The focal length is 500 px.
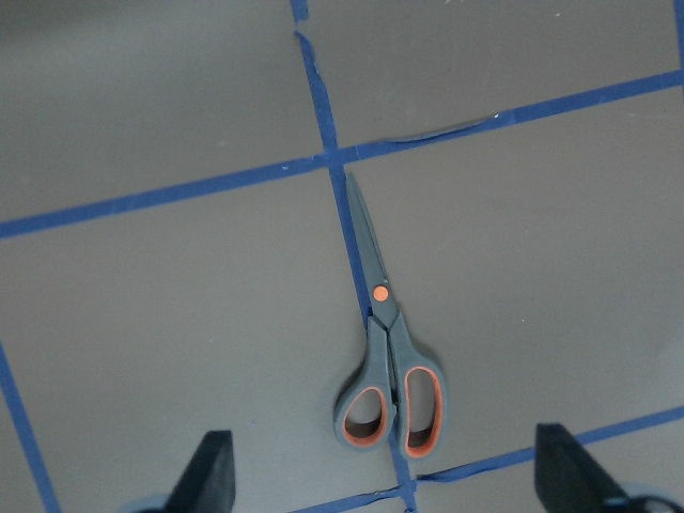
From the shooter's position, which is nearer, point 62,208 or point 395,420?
point 62,208

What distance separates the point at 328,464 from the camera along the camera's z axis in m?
0.348

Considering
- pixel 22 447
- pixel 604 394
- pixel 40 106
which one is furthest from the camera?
pixel 604 394

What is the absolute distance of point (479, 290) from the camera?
33.5 centimetres

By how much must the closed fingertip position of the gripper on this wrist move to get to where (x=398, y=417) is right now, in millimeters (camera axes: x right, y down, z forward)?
(26, 52, 183)

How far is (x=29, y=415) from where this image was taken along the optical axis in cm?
32.6

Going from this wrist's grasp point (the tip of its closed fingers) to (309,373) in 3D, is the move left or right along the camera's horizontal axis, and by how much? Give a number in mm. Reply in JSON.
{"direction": "left", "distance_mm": 35}

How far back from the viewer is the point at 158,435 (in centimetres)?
33.5

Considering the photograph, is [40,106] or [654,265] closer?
[40,106]

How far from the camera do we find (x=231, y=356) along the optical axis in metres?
0.330

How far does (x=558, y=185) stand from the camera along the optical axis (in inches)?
12.89

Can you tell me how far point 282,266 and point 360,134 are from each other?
9.8 centimetres

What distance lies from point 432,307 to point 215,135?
0.587 ft

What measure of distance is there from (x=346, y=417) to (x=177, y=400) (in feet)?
0.376

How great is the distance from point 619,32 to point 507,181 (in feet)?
0.381

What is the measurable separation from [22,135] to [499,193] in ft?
0.979

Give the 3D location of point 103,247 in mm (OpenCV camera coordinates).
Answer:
(-151, -7, 312)

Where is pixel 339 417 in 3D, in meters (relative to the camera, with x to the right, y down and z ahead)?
(-0.003, 0.108, 0.337)

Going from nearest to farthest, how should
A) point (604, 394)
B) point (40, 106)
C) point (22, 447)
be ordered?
point (40, 106) < point (22, 447) < point (604, 394)

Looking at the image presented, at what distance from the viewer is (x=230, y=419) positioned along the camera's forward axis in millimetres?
337

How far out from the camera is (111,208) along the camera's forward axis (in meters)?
0.308

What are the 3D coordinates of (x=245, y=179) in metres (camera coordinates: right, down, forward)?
(-0.062, -0.050, 0.312)

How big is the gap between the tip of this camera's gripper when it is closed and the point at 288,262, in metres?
0.178

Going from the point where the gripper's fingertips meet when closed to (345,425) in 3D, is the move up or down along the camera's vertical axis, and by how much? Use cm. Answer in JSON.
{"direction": "down", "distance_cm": 5.8}

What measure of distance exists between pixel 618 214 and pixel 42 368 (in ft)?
1.294

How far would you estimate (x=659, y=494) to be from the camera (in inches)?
14.70

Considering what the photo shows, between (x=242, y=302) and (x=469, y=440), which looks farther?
(x=469, y=440)
